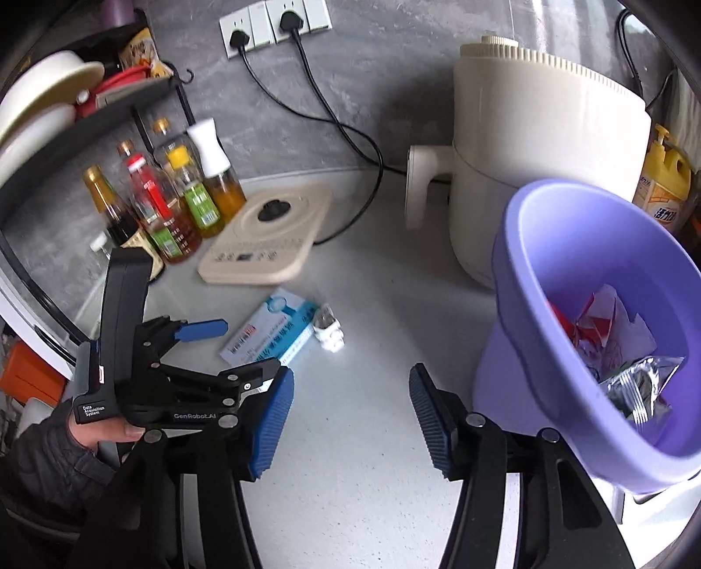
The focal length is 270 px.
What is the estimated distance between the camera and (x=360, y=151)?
394 mm

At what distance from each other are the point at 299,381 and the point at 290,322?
6.0cm

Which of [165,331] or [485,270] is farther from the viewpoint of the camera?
[485,270]

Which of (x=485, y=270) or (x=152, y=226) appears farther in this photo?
(x=152, y=226)

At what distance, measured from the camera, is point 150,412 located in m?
0.115

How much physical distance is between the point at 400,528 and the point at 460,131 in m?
0.355

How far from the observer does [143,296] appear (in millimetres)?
118

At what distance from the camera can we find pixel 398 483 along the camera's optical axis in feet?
0.576

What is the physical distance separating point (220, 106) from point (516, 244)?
50.6 cm

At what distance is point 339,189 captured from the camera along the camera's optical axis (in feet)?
1.447

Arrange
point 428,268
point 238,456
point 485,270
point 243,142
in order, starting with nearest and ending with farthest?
point 238,456 → point 485,270 → point 428,268 → point 243,142

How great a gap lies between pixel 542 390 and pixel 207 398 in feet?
0.570

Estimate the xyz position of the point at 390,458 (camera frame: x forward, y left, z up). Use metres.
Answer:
(0.191, -0.033, -0.130)

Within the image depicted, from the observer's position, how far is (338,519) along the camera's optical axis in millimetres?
162

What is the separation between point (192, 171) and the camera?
0.364 meters

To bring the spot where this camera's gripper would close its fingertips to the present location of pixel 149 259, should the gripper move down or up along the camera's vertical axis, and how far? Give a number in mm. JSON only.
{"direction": "up", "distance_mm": 58}

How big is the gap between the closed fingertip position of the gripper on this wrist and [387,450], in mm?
114

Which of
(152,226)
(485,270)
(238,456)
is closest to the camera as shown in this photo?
(238,456)

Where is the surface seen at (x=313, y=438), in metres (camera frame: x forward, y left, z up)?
(0.211, 0.032, -0.121)

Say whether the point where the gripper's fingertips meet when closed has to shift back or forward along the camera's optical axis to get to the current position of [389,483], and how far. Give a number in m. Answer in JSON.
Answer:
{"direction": "forward", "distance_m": 0.048}

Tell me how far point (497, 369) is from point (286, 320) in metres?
0.203

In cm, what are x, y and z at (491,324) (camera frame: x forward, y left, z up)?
(25.3, -14.6, -2.6)

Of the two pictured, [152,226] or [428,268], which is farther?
[152,226]

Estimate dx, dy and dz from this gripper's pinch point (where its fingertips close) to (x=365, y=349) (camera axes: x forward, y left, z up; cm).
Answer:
(13.2, -1.4, -1.2)

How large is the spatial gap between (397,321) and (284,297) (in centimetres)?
12.4

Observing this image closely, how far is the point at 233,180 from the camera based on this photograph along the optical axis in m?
0.426

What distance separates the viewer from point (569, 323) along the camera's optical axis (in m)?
0.163
